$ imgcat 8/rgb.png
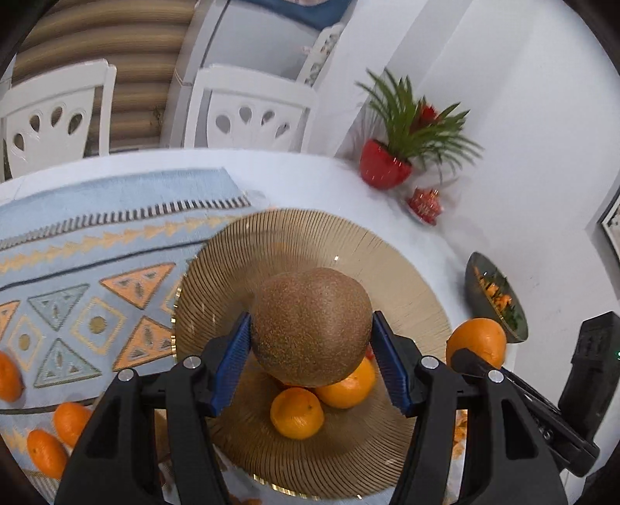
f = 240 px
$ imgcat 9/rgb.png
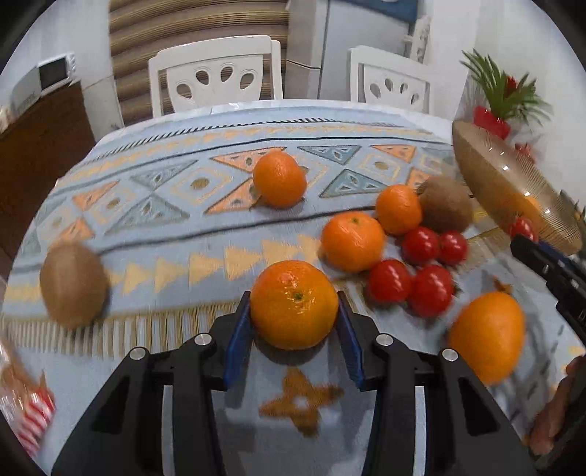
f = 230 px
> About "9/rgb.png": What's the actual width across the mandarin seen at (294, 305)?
1.6 inches
